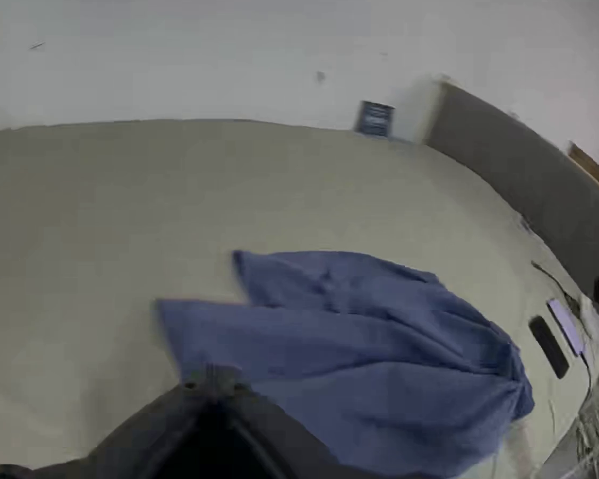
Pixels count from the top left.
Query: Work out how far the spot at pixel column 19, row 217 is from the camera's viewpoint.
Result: About 37.4 cm from the camera.
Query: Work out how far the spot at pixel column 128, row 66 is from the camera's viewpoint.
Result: About 74.4 cm from the camera.
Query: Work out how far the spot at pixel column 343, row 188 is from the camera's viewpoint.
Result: About 74.1 cm from the camera.
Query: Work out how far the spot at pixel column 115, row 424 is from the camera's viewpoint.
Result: About 22.5 cm from the camera.
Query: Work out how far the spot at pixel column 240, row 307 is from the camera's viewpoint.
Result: About 37.8 cm from the camera.
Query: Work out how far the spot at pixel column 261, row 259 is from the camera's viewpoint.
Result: About 45.3 cm from the camera.
